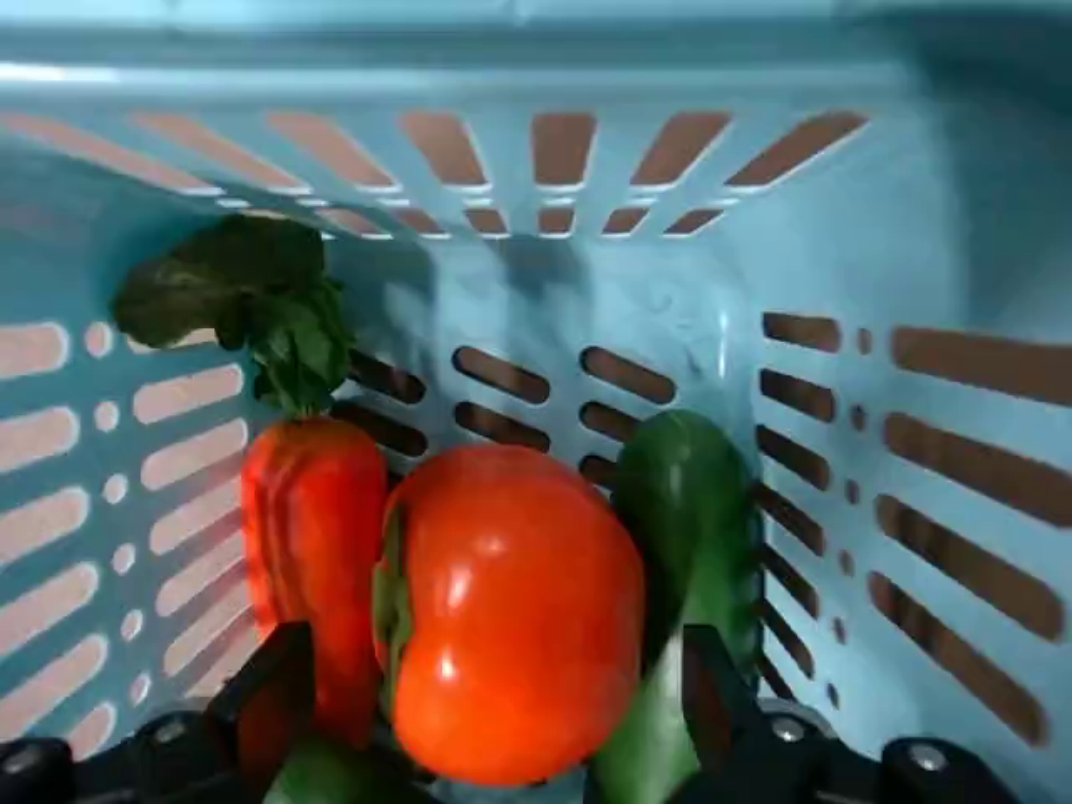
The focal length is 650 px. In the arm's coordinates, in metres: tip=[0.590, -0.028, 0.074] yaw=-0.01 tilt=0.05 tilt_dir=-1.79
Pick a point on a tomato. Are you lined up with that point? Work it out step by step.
Tomato: pixel (515, 613)
Spot straight below the gripper: (502, 631)
Gap right in the picture ~ 0.004 m
Gap up in the picture ~ 0.008 m
Picture right, in the arm's axes = (cos(yaw), sin(yaw)) = (cos(-0.01), sin(-0.01)) = (1.000, -0.010)
Picture up, in the arm's axes = (-sin(yaw), cos(yaw)) = (0.010, 1.000)
Move = gap right * picture right + gap up * picture up = 0.004 * (1.000, -0.010) + 0.008 * (0.010, 1.000) = (0.004, 0.008) m
Goal = tip + move = (0.590, -0.028) + (0.004, 0.008) = (0.594, -0.020) m
Length of the move = sqrt(0.004**2 + 0.008**2) = 0.009 m
Lined up (within 0.02 m)? 0.009 < 0.02, so yes
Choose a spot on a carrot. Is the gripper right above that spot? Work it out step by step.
Carrot: pixel (314, 563)
Spot straight below the gripper: (502, 631)
Gap right in the picture ~ -0.053 m
Gap up in the picture ~ 0.007 m
Picture right, in the arm's axes = (cos(yaw), sin(yaw)) = (cos(-0.01), sin(-0.01)) = (1.000, -0.010)
Picture up, in the arm's axes = (-sin(yaw), cos(yaw)) = (0.010, 1.000)
Move = gap right * picture right + gap up * picture up = -0.053 * (1.000, -0.010) + 0.007 * (0.010, 1.000) = (-0.053, 0.008) m
Goal = tip + move = (0.590, -0.028) + (-0.053, 0.008) = (0.537, -0.020) m
Length of the move = sqrt((-0.053)**2 + 0.008**2) = 0.054 m
Lined up (within 0.02 m)? 0.054 >= 0.02, so no
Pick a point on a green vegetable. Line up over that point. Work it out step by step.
Green vegetable: pixel (684, 588)
Spot straight below the gripper: (502, 631)
Gap right in the picture ~ 0.050 m
Gap up in the picture ~ -0.001 m
Picture right, in the arm's axes = (cos(yaw), sin(yaw)) = (cos(-0.01), sin(-0.01)) = (1.000, -0.010)
Picture up, in the arm's axes = (-sin(yaw), cos(yaw)) = (0.010, 1.000)
Move = gap right * picture right + gap up * picture up = 0.050 * (1.000, -0.010) + (-0.001) * (0.010, 1.000) = (0.050, -0.002) m
Goal = tip + move = (0.590, -0.028) + (0.050, -0.002) = (0.640, -0.030) m
Length of the move = sqrt(0.050**2 + (-0.002)**2) = 0.050 m
Lined up before the move (within 0.02 m)? 0.050 >= 0.02, so no
